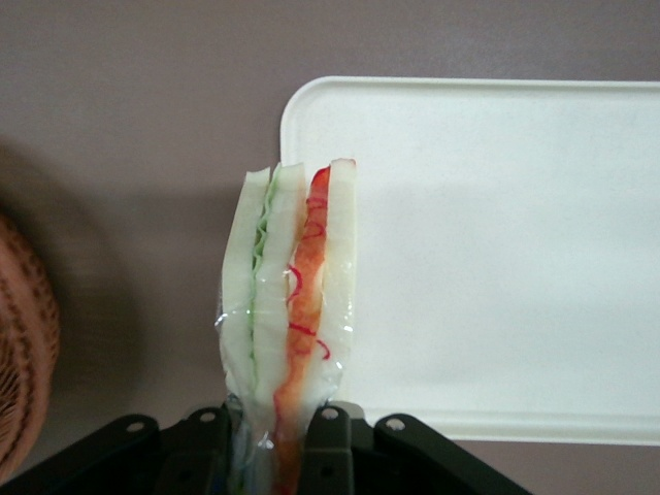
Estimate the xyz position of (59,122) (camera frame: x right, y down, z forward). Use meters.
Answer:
(-0.189, -0.090, 0.275)

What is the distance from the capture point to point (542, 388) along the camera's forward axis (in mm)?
311

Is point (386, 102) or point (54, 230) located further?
point (54, 230)

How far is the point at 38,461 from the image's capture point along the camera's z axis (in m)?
0.340

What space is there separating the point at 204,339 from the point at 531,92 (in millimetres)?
292

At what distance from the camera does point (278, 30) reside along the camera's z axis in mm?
256

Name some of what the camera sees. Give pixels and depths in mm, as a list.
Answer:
- sandwich [292, 299]: 129 mm

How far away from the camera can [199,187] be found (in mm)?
283

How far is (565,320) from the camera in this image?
296 mm

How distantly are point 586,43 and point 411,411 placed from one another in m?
0.285

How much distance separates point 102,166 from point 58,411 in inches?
8.24

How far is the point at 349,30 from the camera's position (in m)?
0.255

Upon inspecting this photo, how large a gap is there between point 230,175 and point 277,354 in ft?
0.622

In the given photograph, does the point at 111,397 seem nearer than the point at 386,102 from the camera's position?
No

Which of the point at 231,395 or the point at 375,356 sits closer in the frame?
the point at 231,395

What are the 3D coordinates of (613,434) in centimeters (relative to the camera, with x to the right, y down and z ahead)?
(22.5, 14.6, 31.9)

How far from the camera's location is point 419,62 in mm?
258

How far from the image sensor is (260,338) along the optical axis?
0.123 metres
